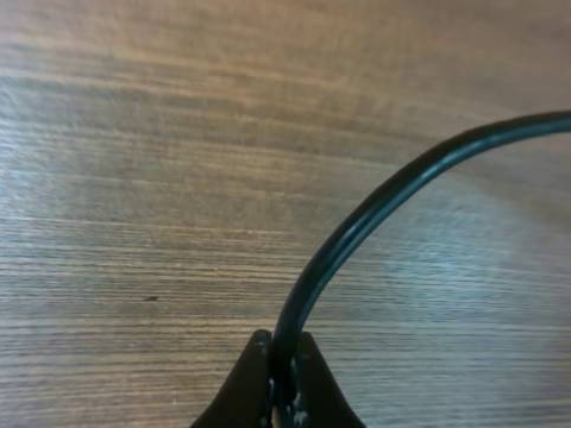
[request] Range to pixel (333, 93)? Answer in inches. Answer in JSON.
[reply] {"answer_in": 6.0}
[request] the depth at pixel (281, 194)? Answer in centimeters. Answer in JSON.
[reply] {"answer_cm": 14.7}
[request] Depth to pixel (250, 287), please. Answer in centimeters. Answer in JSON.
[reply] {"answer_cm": 14.4}
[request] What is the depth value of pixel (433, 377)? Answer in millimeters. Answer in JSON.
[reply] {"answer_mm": 165}
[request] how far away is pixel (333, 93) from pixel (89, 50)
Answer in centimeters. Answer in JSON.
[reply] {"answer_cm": 8.8}
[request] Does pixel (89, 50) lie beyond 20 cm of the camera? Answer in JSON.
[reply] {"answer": false}
